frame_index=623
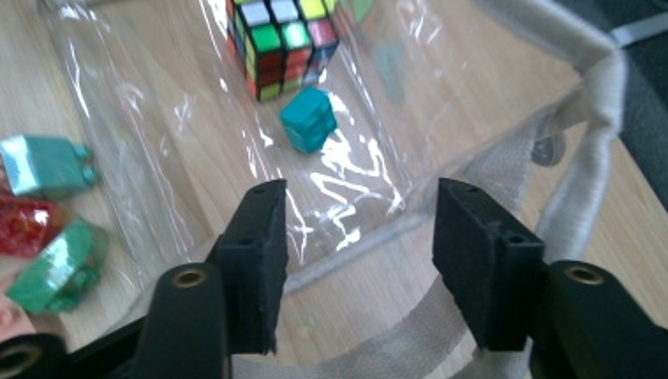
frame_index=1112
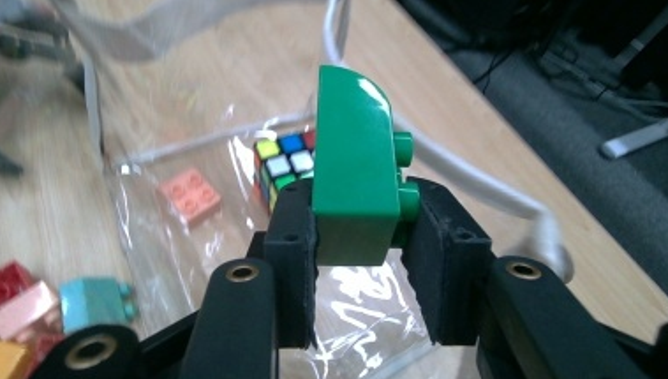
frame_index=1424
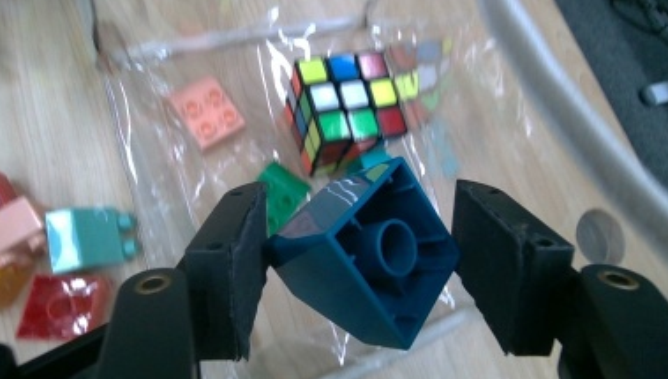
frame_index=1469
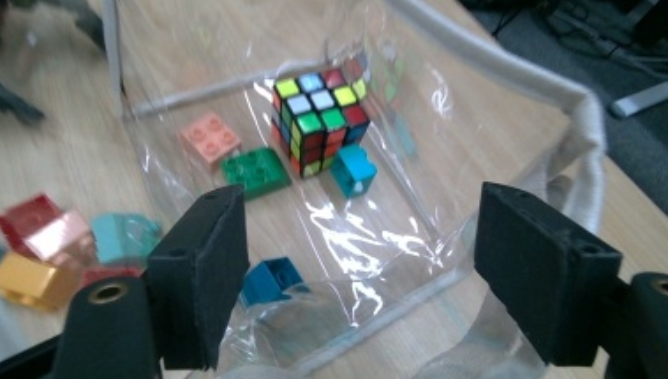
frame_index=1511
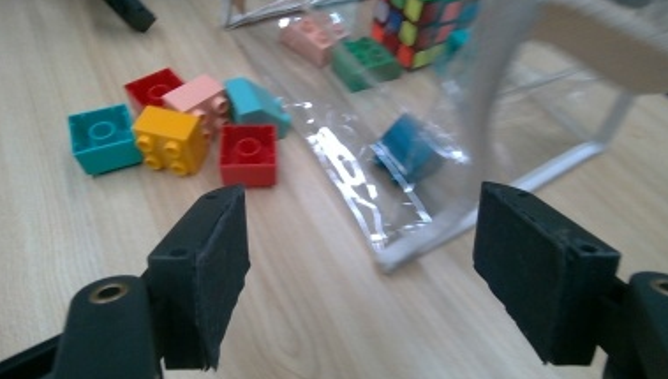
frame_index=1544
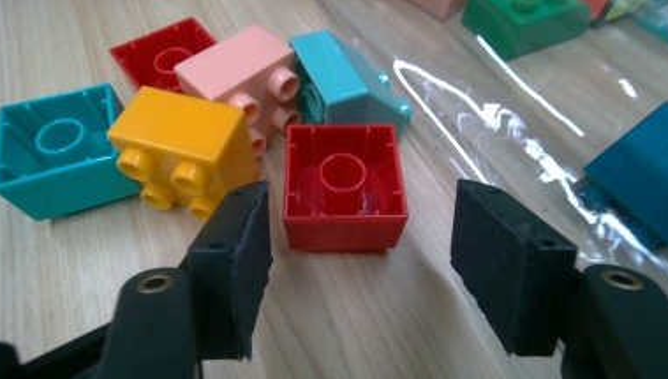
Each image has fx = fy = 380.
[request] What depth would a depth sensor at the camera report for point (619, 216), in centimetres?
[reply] 12.3
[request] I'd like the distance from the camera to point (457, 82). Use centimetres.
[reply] 15.6
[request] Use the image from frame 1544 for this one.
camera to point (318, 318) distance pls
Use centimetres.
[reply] 10.6
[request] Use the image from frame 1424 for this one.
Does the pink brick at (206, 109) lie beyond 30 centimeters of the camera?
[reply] no
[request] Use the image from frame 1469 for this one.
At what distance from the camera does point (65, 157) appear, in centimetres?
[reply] 29.0
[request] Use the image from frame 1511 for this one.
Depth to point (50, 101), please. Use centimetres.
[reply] 24.9
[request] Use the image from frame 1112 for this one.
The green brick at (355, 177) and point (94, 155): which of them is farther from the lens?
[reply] point (94, 155)
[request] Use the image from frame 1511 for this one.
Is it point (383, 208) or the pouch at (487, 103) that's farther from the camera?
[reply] point (383, 208)
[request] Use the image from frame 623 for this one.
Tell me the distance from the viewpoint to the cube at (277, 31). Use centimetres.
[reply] 22.9
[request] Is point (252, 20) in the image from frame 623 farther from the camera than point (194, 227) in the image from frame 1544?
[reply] yes
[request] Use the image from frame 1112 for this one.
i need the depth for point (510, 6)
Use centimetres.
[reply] 142.7
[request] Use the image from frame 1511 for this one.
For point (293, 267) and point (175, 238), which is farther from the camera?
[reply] point (293, 267)
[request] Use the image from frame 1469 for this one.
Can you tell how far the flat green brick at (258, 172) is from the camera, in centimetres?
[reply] 29.0
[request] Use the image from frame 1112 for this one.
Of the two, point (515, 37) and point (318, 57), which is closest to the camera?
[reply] point (318, 57)
